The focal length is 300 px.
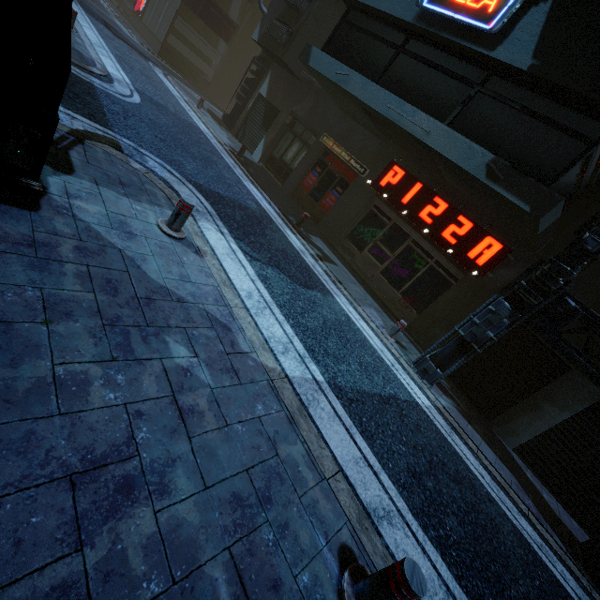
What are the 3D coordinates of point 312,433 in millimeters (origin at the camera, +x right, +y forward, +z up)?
(149, 3525, -1570)

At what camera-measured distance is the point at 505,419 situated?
811 cm

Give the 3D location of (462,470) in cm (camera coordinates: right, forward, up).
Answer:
(294, 541, -307)

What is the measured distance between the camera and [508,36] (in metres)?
6.29

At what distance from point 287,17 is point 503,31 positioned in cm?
1001

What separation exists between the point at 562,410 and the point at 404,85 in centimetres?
922

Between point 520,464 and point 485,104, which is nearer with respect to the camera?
point 485,104

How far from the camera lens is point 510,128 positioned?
21.0ft

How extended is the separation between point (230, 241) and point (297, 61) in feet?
37.4

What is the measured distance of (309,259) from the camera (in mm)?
8859

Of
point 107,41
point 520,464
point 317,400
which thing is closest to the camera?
point 317,400

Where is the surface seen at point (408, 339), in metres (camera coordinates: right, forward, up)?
(3.36, 9.31, -1.24)

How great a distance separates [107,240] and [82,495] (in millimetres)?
2845

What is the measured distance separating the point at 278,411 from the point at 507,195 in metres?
6.12

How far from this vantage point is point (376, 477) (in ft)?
12.2

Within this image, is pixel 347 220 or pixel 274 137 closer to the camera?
pixel 347 220

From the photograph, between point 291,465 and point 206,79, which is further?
point 206,79

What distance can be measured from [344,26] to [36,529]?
500 inches

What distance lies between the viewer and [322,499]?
298 cm

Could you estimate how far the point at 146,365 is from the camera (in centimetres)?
278

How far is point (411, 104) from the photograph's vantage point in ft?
25.3

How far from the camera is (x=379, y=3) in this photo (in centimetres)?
824

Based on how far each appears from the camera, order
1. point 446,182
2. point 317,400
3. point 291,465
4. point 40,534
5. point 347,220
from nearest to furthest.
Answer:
point 40,534, point 291,465, point 317,400, point 446,182, point 347,220
